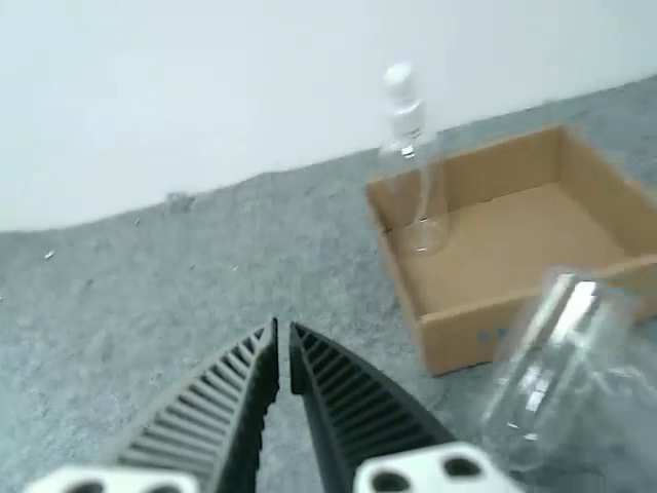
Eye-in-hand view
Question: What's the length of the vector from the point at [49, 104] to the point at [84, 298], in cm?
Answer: I get 24.6 centimeters.

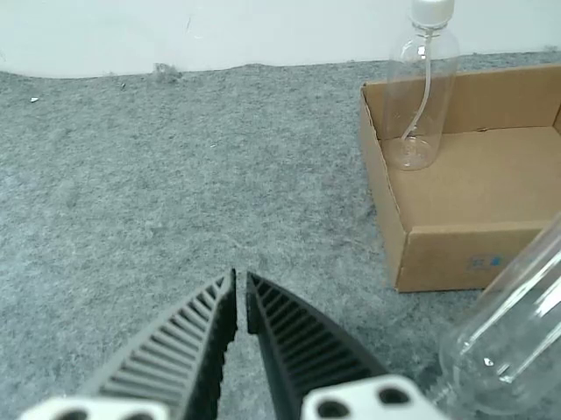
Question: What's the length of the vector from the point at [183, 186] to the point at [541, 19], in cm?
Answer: I get 47.1 centimeters.

